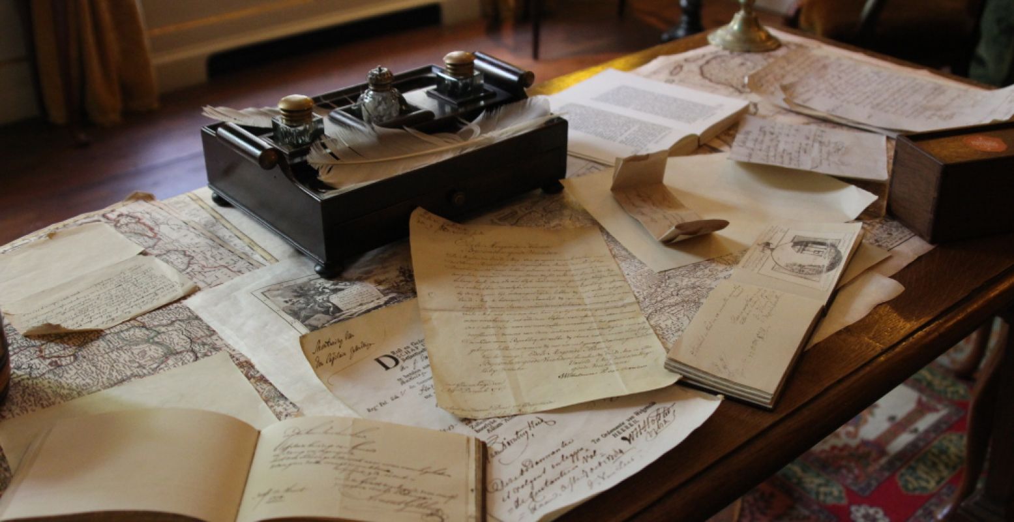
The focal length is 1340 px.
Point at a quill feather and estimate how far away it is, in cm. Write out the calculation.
Pixel: (416, 145)
Edges: (310, 164), (550, 115)
Size in pixels = √((550 − 310)² + (164 − 115)²) = 245 px
True size ≈ 24.4 cm
Depth = focal length × true size / size in pixels = 1340 × 24.4 / 245 = 133.5 cm
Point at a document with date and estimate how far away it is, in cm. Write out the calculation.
Pixel: (528, 318)
Edges: (415, 273), (674, 377)
Size in pixels = √((674 − 415)² + (377 − 273)²) = 279 px
True size ≈ 25.8 cm
Depth = focal length × true size / size in pixels = 1340 × 25.8 / 279 = 123.9 cm
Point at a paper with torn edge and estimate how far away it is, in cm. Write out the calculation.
Pixel: (721, 202)
Edges: (593, 214), (873, 196)
Size in pixels = √((873 − 593)² + (214 − 196)²) = 281 px
True size ≈ 30.1 cm
Depth = focal length × true size / size in pixels = 1340 × 30.1 / 281 = 143.5 cm
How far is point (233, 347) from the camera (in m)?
1.202
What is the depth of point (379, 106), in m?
1.380
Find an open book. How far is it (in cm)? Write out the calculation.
Pixel: (639, 116)
Edges: (553, 111), (743, 114)
Size in pixels = √((743 − 553)² + (114 − 111)²) = 190 px
True size ≈ 23.0 cm
Depth = focal length × true size / size in pixels = 1340 × 23.0 / 190 = 162.2 cm
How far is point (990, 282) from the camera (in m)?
1.312
